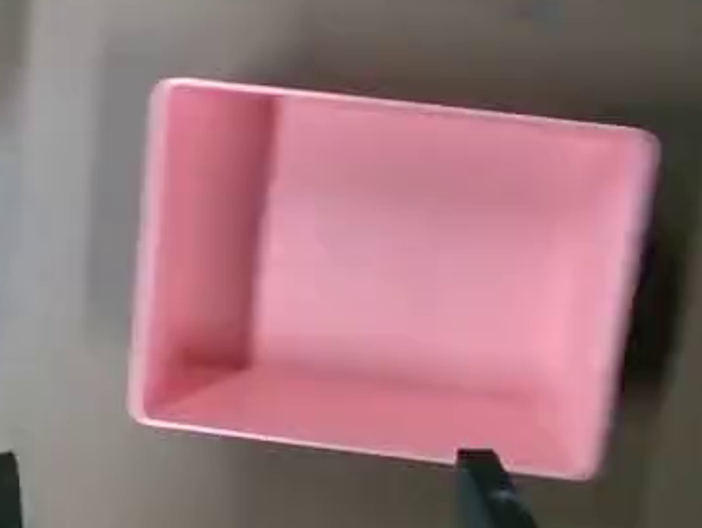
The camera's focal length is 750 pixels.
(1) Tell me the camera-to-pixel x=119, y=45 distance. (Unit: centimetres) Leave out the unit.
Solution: 48.2
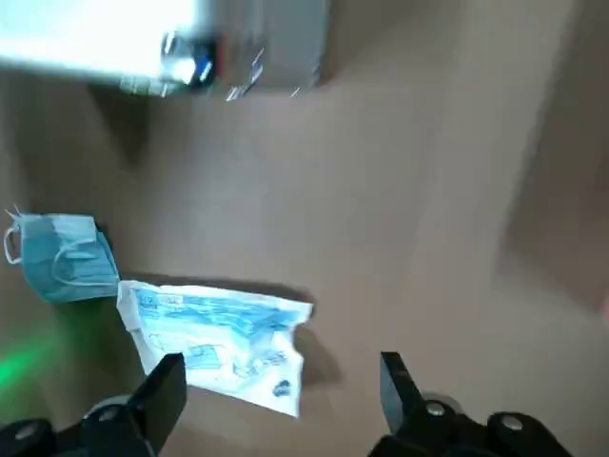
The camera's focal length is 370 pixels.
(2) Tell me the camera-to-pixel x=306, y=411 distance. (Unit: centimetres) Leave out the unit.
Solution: 40.4
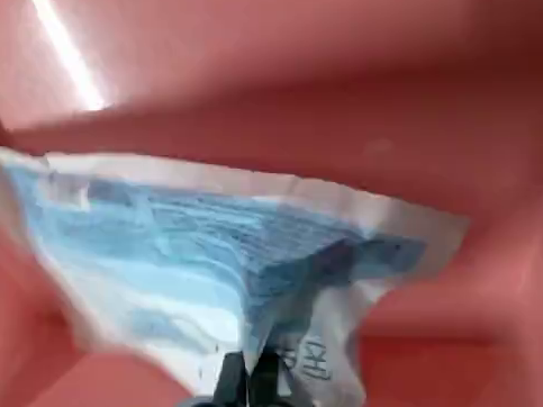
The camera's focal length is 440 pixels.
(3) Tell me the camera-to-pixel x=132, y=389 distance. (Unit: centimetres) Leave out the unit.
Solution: 25.6
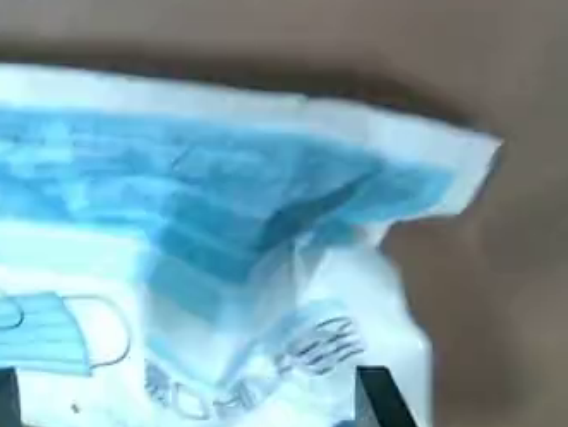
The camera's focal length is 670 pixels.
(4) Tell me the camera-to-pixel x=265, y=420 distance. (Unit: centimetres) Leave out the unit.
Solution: 19.1
